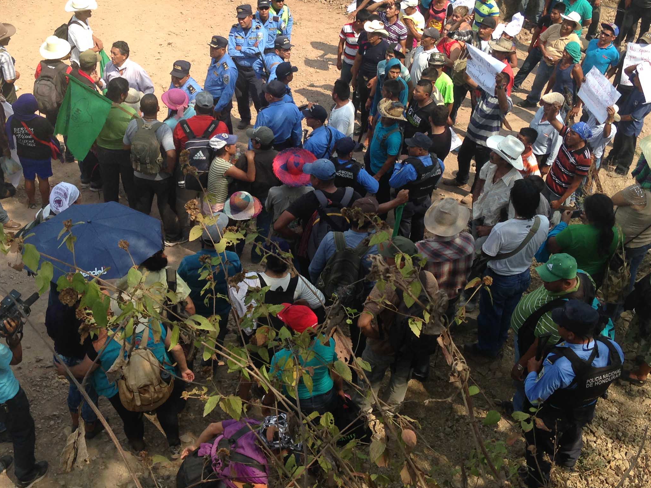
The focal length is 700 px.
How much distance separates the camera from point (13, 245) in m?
3.40

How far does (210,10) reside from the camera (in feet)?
47.2

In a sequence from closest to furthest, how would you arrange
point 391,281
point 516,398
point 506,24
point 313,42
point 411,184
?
point 391,281, point 516,398, point 411,184, point 506,24, point 313,42

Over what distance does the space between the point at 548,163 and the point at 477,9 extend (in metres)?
3.60

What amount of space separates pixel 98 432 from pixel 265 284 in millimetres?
1995

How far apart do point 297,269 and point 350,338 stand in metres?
1.23

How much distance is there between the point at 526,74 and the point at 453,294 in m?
6.36

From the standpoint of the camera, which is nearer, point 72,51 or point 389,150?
point 389,150

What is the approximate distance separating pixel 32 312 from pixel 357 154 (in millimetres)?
4716

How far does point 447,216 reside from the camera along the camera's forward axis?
5511 mm

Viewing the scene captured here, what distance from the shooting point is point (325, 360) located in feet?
13.9

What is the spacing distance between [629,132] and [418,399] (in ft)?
16.8

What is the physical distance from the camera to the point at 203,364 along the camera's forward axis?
5.12 metres

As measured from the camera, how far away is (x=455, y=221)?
552 centimetres

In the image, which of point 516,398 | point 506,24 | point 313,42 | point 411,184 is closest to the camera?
point 516,398

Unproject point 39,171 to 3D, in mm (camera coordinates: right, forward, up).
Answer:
(-3221, 7663, 812)

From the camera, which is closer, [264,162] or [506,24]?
[264,162]

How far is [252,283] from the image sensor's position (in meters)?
4.73

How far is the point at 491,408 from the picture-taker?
5548 mm

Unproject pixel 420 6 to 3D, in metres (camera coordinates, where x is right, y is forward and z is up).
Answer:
(1.63, 12.01, 4.10)

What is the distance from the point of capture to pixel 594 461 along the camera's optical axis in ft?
18.6

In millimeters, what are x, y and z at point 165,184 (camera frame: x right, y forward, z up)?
(-1693, 7289, 627)

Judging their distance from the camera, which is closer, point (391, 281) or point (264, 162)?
point (391, 281)
